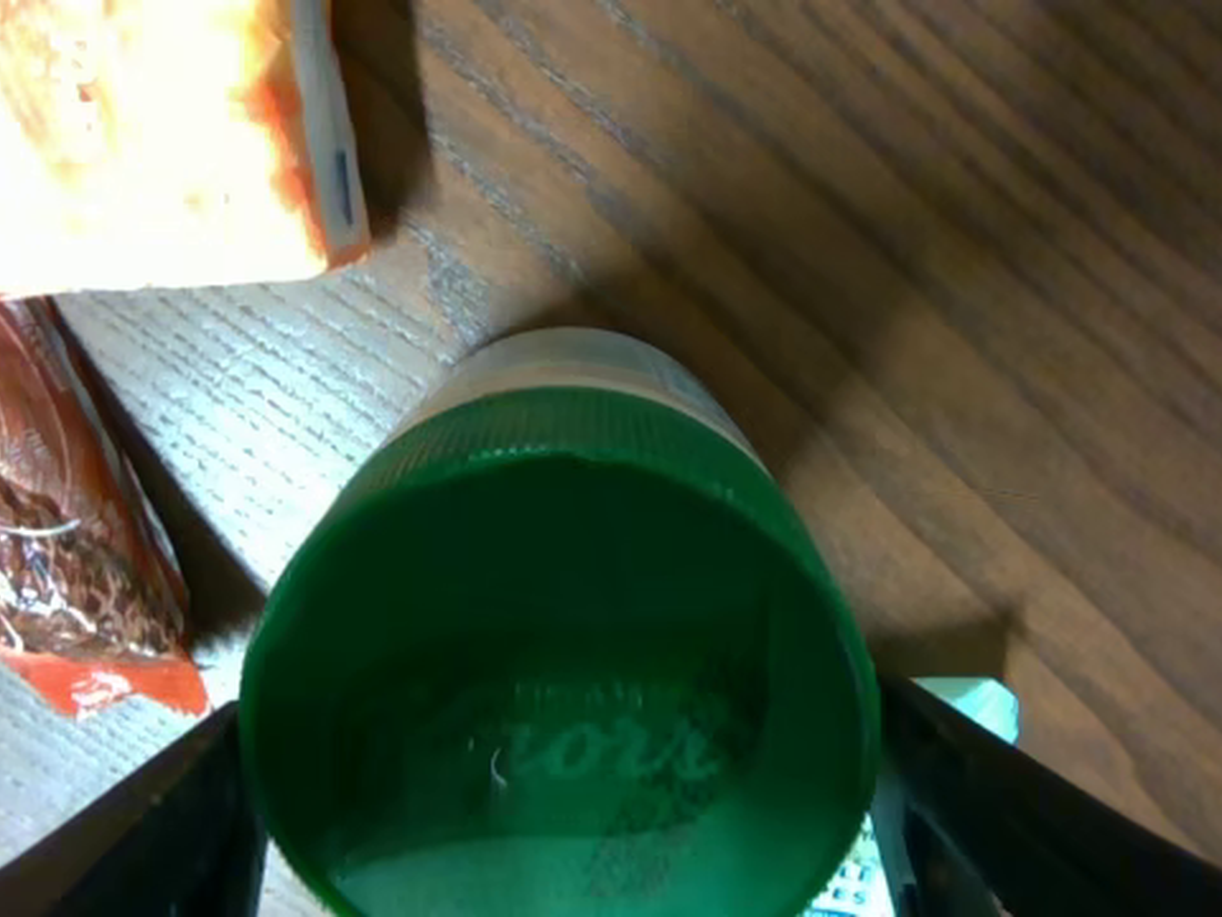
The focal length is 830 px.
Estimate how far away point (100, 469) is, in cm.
16.0
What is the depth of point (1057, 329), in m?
0.15
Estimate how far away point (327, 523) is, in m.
0.08
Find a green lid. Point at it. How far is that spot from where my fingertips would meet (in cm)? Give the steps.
Where the fingertips would meet: at (540, 758), depth ~ 9.5 cm
Green lid: at (556, 689), depth ~ 8.5 cm
Forward = object depth - fingertip depth = 8.5 - 9.5 = -1.0 cm
Right of the fingertips ~ 0.2 cm
Down from the fingertips ~ -1.1 cm
Distance = sqrt(forward**2 + right**2 + down**2) = sqrt((-1.0)**2 + 0.2**2 + (-1.1)**2) = 1.5 cm
